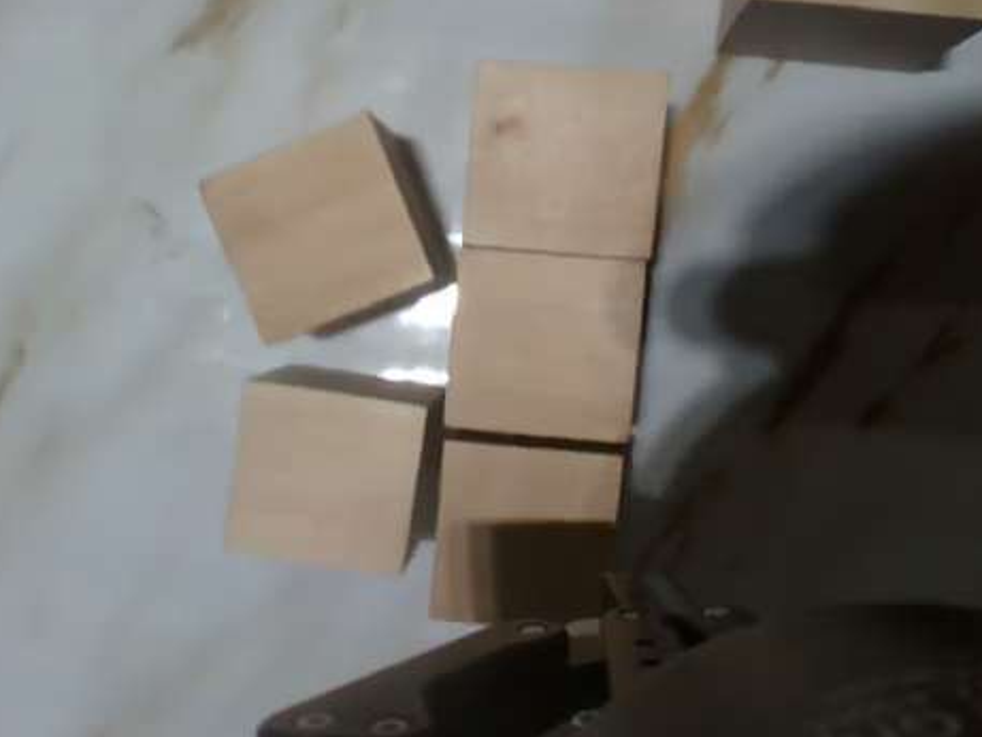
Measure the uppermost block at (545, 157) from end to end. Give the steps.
Actual span ≈ 4.9 cm
Edge pixels: (471, 151), (660, 167)
Apparent span = √((660 − 471)² + (167 − 151)²) = 190 px
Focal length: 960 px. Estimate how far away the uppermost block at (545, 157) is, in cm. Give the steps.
Distance = focal length × actual span / apparent span = 960 × 4.9 / 190 = 24.8 cm
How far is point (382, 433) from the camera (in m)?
0.256
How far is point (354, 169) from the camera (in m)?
0.252
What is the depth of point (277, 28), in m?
0.298
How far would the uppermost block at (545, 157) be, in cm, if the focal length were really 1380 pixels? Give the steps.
Distance = focal length × actual span / apparent span = 1380 × 4.9 / 190 = 35.6 cm
